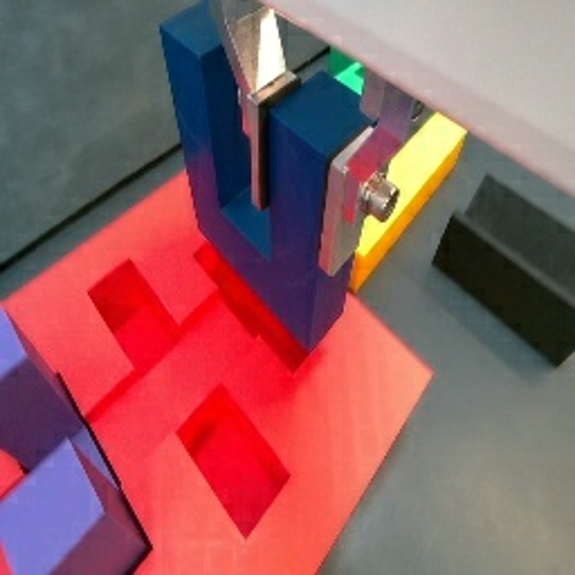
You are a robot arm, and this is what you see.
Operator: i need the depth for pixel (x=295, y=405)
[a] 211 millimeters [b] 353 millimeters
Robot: a
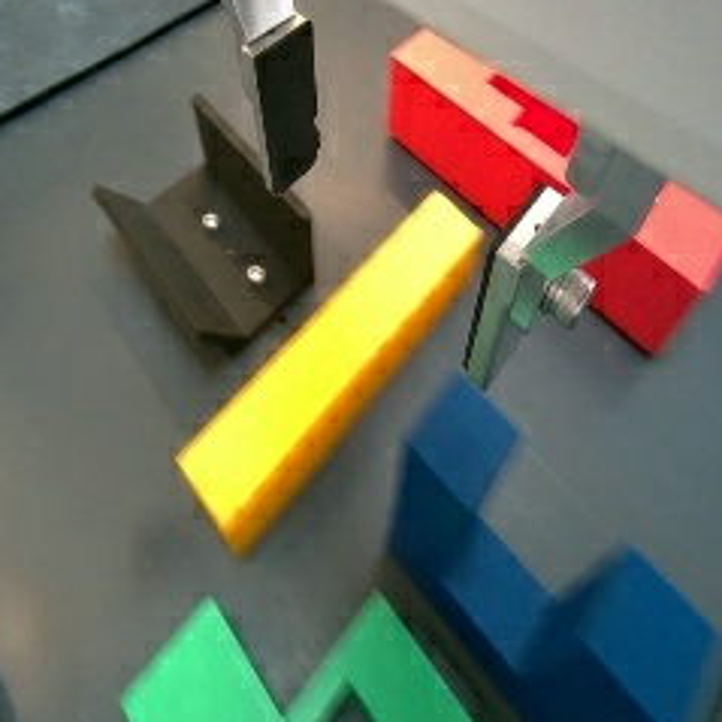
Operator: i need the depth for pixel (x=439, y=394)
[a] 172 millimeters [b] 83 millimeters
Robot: a
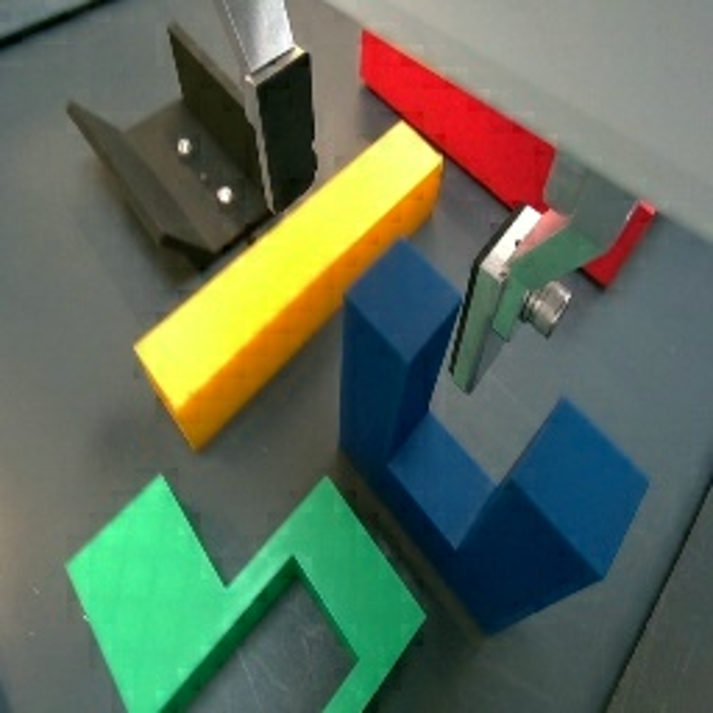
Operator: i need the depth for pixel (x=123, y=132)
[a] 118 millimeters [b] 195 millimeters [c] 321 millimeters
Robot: c
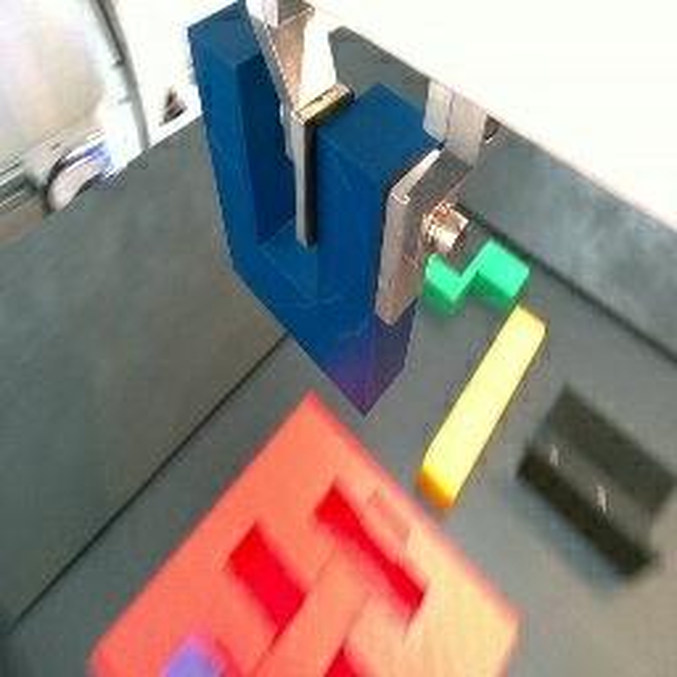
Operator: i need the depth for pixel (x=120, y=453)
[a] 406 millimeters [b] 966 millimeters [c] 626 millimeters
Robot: a
